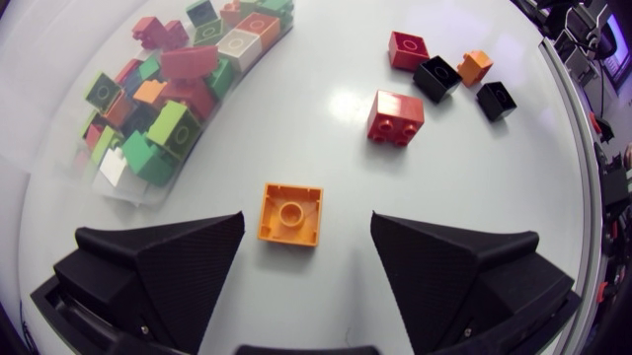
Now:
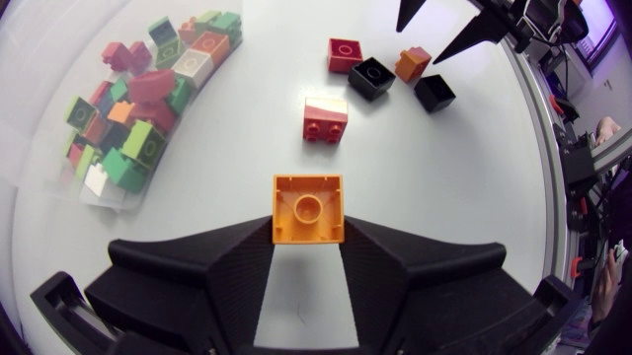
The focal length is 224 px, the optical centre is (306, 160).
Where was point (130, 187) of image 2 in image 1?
[154, 179]
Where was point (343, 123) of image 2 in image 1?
[418, 123]
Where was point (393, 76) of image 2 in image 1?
[460, 78]
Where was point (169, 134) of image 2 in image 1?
[206, 121]
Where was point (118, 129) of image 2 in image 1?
[145, 111]
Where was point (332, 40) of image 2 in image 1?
[395, 34]
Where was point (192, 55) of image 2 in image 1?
[237, 35]
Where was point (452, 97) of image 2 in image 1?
[514, 106]
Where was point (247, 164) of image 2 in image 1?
[299, 162]
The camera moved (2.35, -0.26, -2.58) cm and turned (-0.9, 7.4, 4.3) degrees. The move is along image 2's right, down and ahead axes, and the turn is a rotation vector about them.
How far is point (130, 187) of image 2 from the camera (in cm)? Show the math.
Same point in image 1: (154, 179)
Lens distortion: too large to triangulate
Depth ≈ 13.8 cm
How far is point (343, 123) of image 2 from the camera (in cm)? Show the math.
Same point in image 1: (418, 123)
Lens distortion: too large to triangulate
Depth ≈ 15.7 cm
